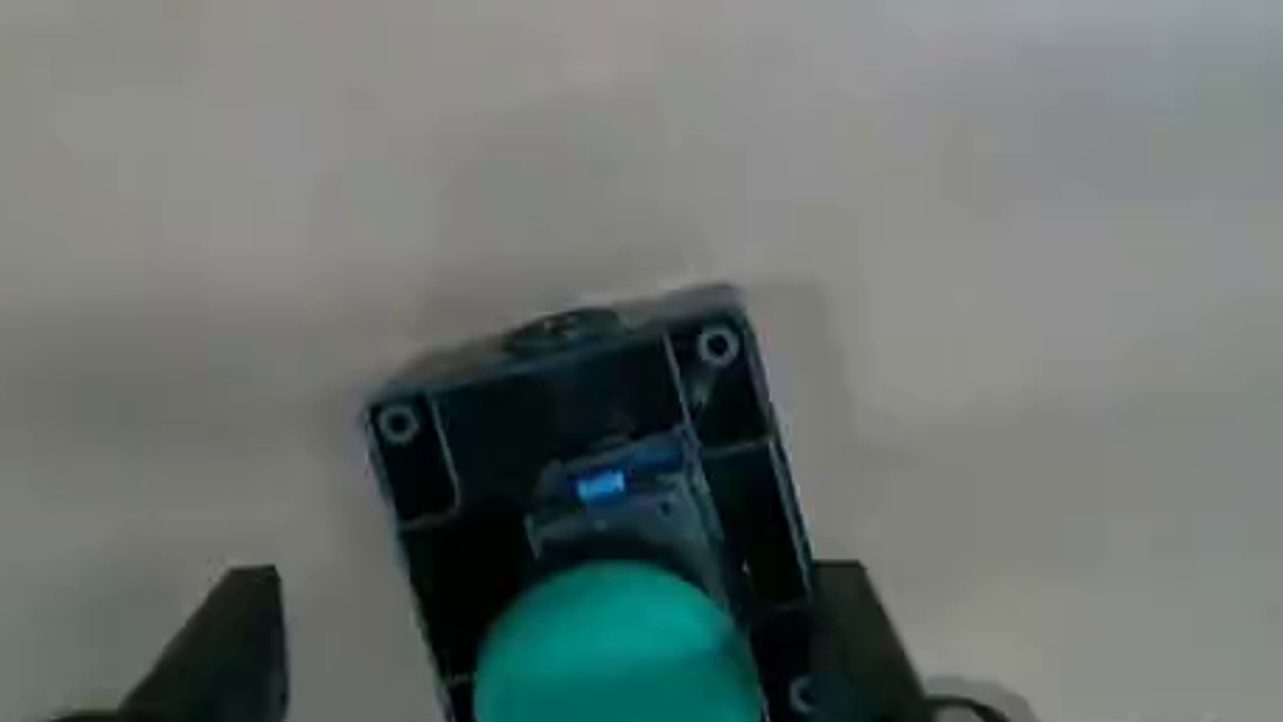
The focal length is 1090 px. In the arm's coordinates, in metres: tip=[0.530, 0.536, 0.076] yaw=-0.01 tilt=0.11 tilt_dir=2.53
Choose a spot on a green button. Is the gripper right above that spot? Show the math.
Green button: pixel (616, 684)
Spot straight below the gripper: (563, 566)
Offset right in the picture: about 0.008 m
Offset up in the picture: about -0.014 m
Picture right, in the arm's axes = (cos(yaw), sin(yaw)) = (cos(-0.01), sin(-0.01)) = (1.000, -0.010)
Picture up, in the arm's axes = (-sin(yaw), cos(yaw)) = (0.010, 1.000)
Move = offset right * picture right + offset up * picture up = 0.008 * (1.000, -0.010) + (-0.014) * (0.010, 1.000) = (0.008, -0.014) m
New position = tip + move = (0.530, 0.536) + (0.008, -0.014) = (0.538, 0.522) m
Length of the move = sqrt(0.008^2 + (-0.014)^2) = 0.016 m
Lined up (within 0.02 m)? 0.016 < 0.02, so yes
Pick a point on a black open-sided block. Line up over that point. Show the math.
Black open-sided block: pixel (503, 436)
Spot straight below the gripper: (563, 566)
Offset right in the picture: about -0.016 m
Offset up in the picture: about 0.011 m
Picture right, in the arm's axes = (cos(yaw), sin(yaw)) = (cos(-0.01), sin(-0.01)) = (1.000, -0.010)
Picture up, in the arm's axes = (-sin(yaw), cos(yaw)) = (0.010, 1.000)
Move = offset right * picture right + offset up * picture up = -0.016 * (1.000, -0.010) + 0.011 * (0.010, 1.000) = (-0.016, 0.011) m
New position = tip + move = (0.530, 0.536) + (-0.016, 0.011) = (0.514, 0.547) m
Length of the move = sqrt((-0.016)^2 + 0.011^2) = 0.019 m
Lined up before the move (within 0.02 m)? 0.019 < 0.02, so yes
